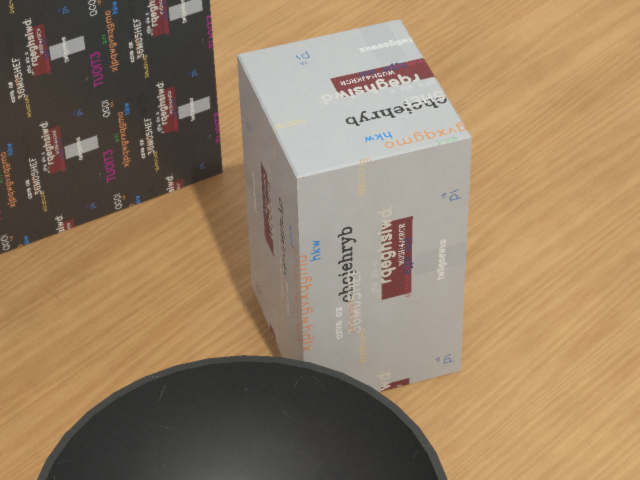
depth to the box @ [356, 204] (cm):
65.1
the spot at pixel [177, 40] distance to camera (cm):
75.9
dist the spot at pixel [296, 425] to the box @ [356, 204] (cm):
8.6
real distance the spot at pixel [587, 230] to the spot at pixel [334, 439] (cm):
18.0
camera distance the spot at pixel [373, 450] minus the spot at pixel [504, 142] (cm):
-17.3
